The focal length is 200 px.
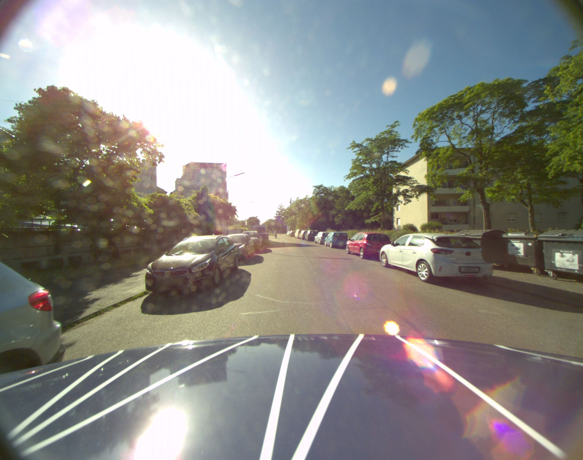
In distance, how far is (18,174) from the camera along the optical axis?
21.6ft

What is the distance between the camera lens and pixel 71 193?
8.87 meters

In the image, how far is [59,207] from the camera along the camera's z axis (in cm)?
902

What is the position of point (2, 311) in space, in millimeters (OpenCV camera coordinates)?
(-2200, 597, 1550)

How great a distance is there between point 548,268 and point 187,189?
5228cm

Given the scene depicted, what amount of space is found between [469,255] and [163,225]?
55.1 ft

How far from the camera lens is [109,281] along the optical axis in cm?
694

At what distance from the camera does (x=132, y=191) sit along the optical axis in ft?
33.4

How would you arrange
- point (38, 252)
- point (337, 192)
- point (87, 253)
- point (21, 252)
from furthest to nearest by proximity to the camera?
point (337, 192)
point (87, 253)
point (38, 252)
point (21, 252)

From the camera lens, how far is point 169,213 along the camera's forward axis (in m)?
15.6

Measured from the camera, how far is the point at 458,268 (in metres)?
5.42

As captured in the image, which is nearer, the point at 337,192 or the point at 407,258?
the point at 407,258

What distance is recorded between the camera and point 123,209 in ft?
31.3

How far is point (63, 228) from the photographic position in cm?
841

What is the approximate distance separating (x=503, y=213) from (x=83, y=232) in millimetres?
45815

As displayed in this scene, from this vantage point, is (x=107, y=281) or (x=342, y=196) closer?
(x=107, y=281)

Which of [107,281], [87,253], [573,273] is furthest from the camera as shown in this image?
[87,253]

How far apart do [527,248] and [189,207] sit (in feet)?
73.7

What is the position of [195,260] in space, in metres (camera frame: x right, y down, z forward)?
(-2.75, 0.79, 5.78)

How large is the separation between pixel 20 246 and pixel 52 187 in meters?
2.65

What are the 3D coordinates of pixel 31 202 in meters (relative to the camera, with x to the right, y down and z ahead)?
(-9.03, -1.02, 7.08)

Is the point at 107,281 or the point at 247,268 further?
the point at 247,268

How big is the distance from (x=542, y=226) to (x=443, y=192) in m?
14.7
